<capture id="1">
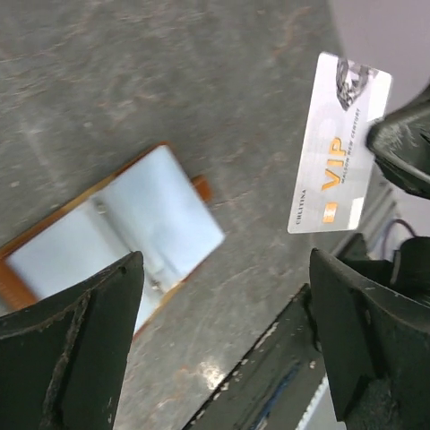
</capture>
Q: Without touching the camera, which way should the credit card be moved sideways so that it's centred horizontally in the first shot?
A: Left
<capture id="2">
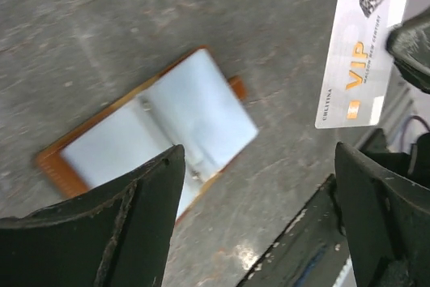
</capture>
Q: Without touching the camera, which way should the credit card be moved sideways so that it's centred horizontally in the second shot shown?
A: Left
